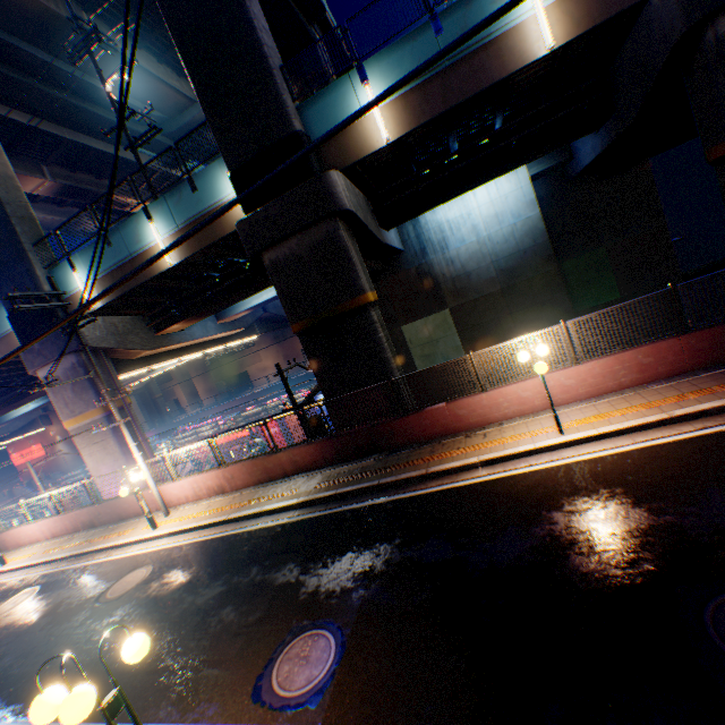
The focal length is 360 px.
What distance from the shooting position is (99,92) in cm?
2308

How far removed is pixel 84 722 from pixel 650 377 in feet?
45.5

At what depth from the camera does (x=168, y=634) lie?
7566 mm

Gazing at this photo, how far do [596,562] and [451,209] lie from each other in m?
18.6

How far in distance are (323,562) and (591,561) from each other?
5.14 meters

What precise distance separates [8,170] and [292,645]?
76.2 feet

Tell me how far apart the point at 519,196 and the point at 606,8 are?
9.35m

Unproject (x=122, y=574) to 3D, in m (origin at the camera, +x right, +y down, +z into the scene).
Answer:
(-7.44, 6.60, 11.26)

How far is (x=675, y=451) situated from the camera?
6938 mm

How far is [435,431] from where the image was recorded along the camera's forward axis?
11281 millimetres

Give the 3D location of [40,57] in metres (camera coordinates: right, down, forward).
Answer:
(-17.46, -16.54, 19.64)

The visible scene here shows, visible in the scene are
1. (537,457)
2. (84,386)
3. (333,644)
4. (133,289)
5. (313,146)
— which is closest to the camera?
(313,146)

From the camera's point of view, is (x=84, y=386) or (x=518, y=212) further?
(x=518, y=212)

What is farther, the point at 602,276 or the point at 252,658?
the point at 602,276

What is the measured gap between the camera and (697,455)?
21.7 ft

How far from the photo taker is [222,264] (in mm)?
18000

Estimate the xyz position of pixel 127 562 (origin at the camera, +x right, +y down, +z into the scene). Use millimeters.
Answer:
(-7812, 6645, 12047)

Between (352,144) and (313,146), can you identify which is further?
(352,144)

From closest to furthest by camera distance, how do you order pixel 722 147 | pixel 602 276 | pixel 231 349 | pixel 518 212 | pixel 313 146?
pixel 313 146
pixel 722 147
pixel 518 212
pixel 602 276
pixel 231 349

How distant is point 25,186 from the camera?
2750cm

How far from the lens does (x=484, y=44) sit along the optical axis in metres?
10.7

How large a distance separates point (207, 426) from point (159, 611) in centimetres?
2263

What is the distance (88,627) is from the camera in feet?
29.8
